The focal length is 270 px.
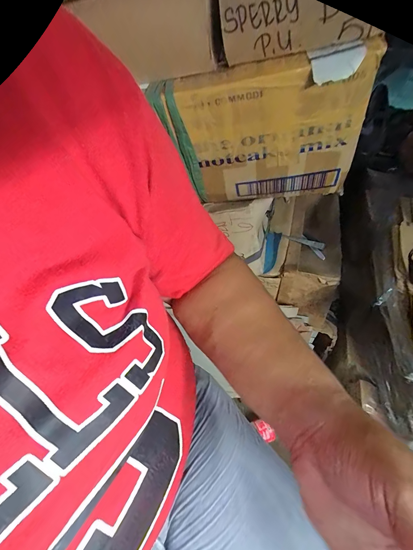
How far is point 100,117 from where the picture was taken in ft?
0.49

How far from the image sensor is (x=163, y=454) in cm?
19.9

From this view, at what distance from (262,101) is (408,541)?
38.4 centimetres

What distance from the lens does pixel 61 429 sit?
0.426ft

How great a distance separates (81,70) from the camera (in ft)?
0.47

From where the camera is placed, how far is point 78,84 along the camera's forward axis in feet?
0.46

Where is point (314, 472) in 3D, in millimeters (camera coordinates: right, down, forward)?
(64, 118, 164)

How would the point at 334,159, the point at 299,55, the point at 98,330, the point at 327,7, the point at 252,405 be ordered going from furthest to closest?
the point at 334,159 > the point at 299,55 > the point at 327,7 > the point at 252,405 > the point at 98,330

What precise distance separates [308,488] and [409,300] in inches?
13.68

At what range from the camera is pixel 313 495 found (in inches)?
6.42

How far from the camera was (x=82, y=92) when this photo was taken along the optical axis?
0.467 ft

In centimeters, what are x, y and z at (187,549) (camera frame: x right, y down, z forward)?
(-1.7, 24.1, 24.1)

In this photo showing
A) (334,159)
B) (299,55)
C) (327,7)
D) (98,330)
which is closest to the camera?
(98,330)

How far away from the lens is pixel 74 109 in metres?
0.14

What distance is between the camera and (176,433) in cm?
21.6

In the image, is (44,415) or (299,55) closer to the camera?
(44,415)

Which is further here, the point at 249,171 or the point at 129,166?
the point at 249,171

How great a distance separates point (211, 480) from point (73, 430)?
184 mm

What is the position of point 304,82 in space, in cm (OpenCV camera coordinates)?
(11.4, -22.5, 32.1)

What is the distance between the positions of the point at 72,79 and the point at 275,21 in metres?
0.27

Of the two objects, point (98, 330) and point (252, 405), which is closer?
point (98, 330)

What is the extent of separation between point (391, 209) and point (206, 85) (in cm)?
40.4

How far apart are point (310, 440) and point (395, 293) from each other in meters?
0.35
